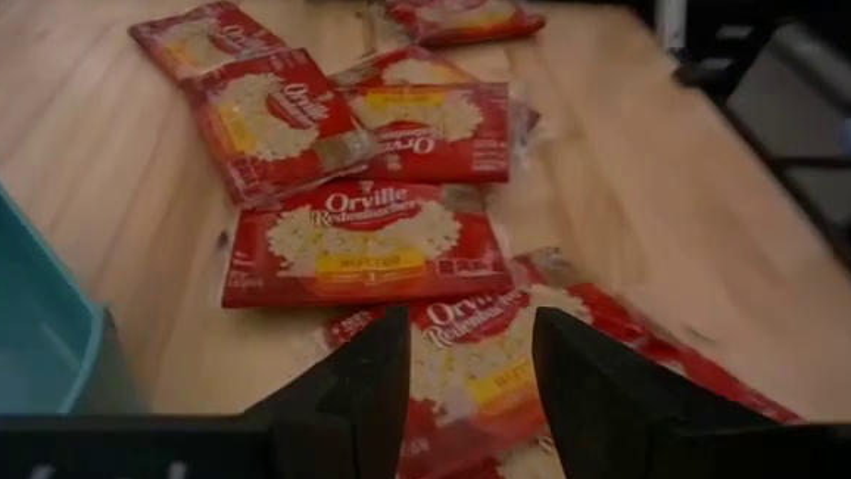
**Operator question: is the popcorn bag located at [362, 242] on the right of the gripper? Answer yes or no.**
no

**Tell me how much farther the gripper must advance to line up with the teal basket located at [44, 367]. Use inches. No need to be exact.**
4 in

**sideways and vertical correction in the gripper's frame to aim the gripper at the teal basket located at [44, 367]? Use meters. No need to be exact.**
0.20 m to the left and 0.08 m down

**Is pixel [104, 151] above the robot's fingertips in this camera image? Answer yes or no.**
yes

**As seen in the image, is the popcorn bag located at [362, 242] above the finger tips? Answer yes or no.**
yes

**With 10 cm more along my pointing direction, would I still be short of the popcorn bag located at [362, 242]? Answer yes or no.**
yes

